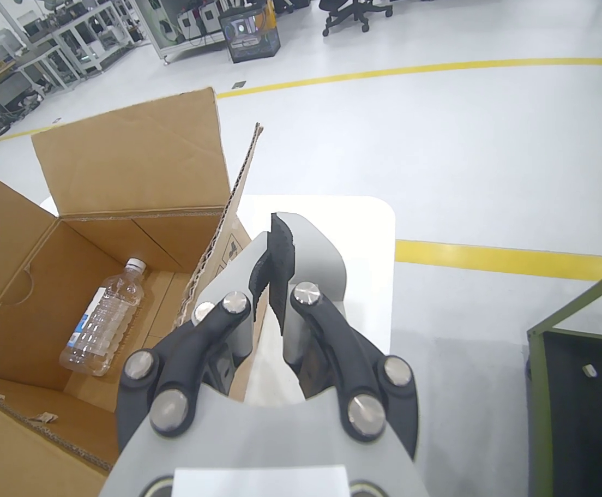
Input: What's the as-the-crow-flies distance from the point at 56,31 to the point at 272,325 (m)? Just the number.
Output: 5.17
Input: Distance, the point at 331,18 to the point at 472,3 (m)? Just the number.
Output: 1.30
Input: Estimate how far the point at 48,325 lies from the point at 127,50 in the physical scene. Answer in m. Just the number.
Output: 5.59
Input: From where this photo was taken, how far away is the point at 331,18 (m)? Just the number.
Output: 2.43
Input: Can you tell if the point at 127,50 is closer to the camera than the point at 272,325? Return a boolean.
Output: false
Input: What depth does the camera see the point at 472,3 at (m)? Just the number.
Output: 2.23
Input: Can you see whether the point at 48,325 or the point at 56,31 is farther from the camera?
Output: point at 56,31
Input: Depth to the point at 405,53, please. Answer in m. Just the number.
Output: 1.91
